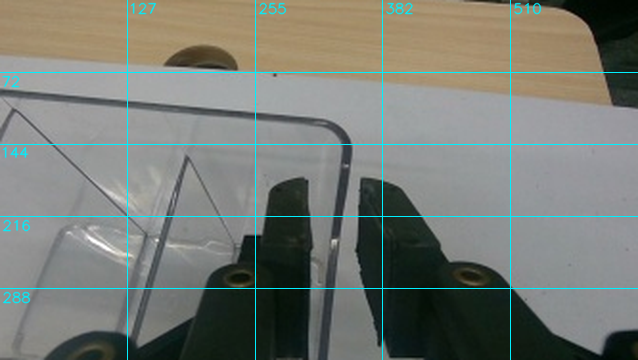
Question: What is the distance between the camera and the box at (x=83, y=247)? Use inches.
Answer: 7.3 in.

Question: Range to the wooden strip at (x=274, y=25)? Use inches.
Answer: I'd estimate 11.1 in.

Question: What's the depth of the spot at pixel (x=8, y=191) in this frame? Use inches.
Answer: I'd say 7.8 in.

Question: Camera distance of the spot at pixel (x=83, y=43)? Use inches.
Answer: It's about 10.7 in away.

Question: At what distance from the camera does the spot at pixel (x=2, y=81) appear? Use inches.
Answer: 9.0 in.

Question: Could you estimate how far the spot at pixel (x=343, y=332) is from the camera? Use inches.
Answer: 6.7 in.

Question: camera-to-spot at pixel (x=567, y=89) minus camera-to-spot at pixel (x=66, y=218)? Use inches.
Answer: Roughly 2.8 in.

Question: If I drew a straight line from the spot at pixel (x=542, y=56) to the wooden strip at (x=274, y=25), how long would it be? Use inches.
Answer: I'd say 6.9 in.

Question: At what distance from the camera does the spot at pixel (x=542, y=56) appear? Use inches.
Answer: Looks like 10.7 in.

